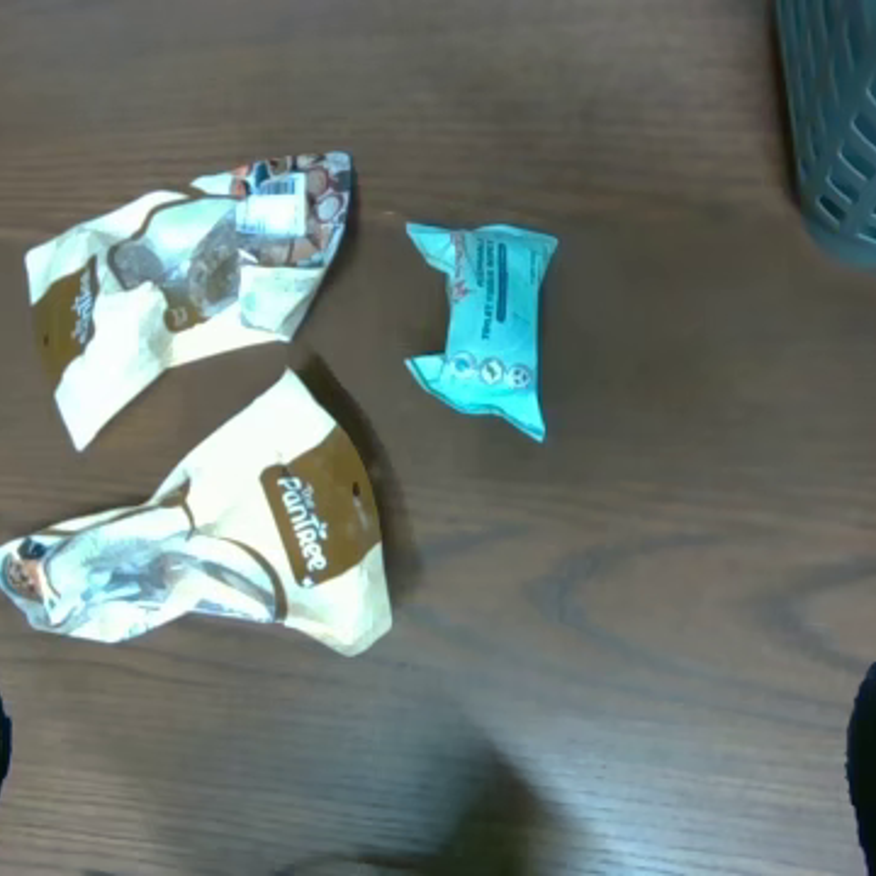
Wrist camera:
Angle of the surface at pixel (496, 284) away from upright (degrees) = 73
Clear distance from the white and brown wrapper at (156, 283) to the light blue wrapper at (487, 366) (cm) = 4
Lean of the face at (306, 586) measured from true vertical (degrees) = 78
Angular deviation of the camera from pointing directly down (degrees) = 16
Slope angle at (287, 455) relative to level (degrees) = 10
